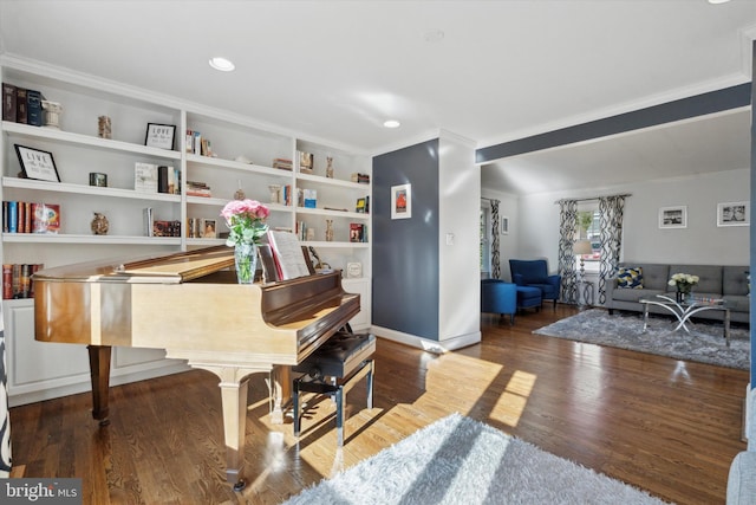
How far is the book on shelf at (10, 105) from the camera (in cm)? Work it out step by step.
Edges: (9, 84), (9, 121)
Physical span ≈ 26.0 cm
Span in pixels = 121 − 84 = 37 px
Focal length ≈ 350 px
Distance from the camera = focal length × physical span ÷ span in pixels = 350 × 26.0 ÷ 37 = 245.9 cm
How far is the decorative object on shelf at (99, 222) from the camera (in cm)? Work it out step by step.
Edges: (99, 212), (99, 235)
Physical span ≈ 19.5 cm
Span in pixels = 235 − 212 = 23 px
Distance from the camera = focal length × physical span ÷ span in pixels = 350 × 19.5 ÷ 23 = 296.7 cm
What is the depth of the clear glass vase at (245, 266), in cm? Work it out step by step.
Edges: (245, 243), (245, 284)
Physical span ≈ 21.3 cm
Span in pixels = 284 − 243 = 41 px
Distance from the camera = focal length × physical span ÷ span in pixels = 350 × 21.3 ÷ 41 = 181.8 cm
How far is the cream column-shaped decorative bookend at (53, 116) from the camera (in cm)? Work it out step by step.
Edges: (52, 100), (52, 128)
Physical span ≈ 20.6 cm
Span in pixels = 128 − 100 = 28 px
Distance from the camera = focal length × physical span ÷ span in pixels = 350 × 20.6 ÷ 28 = 257.5 cm
